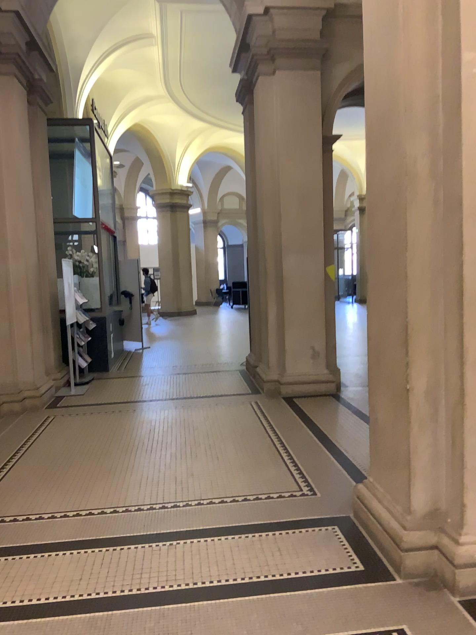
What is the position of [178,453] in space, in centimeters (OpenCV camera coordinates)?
(-49, 121, 446)

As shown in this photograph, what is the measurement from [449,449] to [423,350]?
1.67ft

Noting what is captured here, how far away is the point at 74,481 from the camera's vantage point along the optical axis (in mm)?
3941

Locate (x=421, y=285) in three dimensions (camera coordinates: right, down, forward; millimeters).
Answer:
(927, -127, 2650)

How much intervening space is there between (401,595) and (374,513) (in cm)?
54

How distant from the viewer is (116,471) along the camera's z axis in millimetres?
4105

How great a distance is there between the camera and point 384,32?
274 centimetres

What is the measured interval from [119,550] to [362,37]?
10.3 feet

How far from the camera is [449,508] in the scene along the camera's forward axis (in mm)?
2641

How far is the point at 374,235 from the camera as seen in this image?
2.79m

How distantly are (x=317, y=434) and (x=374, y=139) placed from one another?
281cm

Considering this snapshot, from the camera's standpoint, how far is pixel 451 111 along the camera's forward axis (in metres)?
2.47

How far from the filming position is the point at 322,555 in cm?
281

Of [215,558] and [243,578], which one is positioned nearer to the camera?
[243,578]

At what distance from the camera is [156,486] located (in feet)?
12.5

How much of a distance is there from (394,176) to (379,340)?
2.81ft

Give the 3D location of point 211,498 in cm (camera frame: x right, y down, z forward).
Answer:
(-18, 127, 355)

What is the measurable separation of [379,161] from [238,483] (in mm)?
2387

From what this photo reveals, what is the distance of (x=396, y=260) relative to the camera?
271 centimetres
